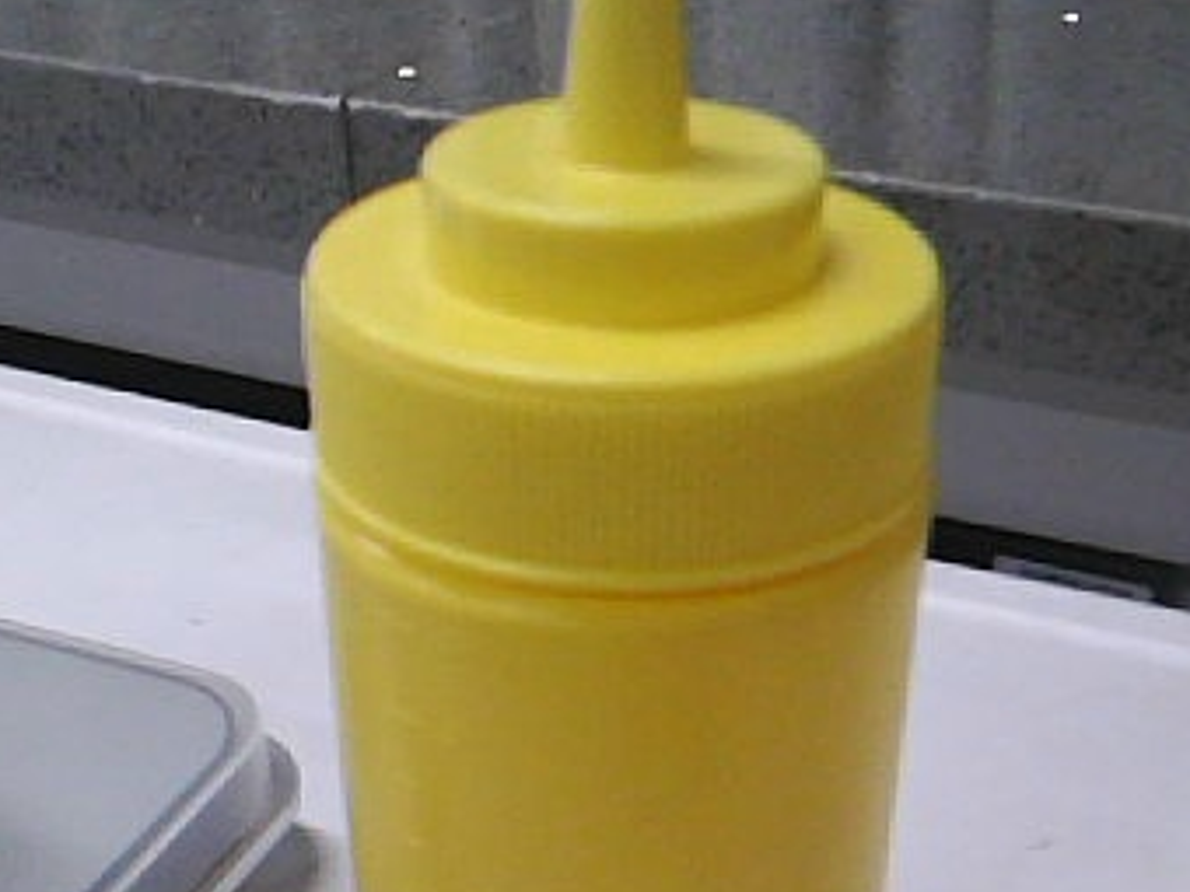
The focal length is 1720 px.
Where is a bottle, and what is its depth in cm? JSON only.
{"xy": [624, 358], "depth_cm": 14.4}
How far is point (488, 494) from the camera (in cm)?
14.7
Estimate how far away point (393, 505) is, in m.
0.15
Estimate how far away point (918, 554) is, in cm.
16.8
